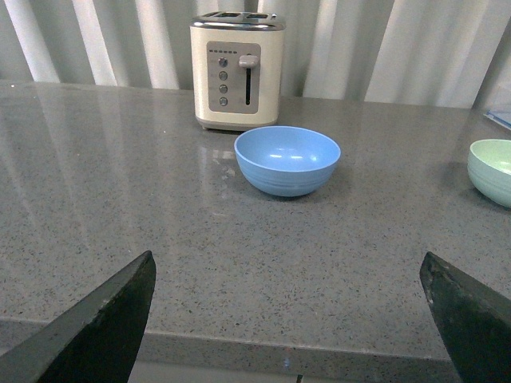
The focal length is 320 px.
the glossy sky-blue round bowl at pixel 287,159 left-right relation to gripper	right
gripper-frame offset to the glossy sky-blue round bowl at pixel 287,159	3.9 cm right, 11.8 cm down, 35.2 cm forward
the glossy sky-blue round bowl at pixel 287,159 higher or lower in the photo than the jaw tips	higher
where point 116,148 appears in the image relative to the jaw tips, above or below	above
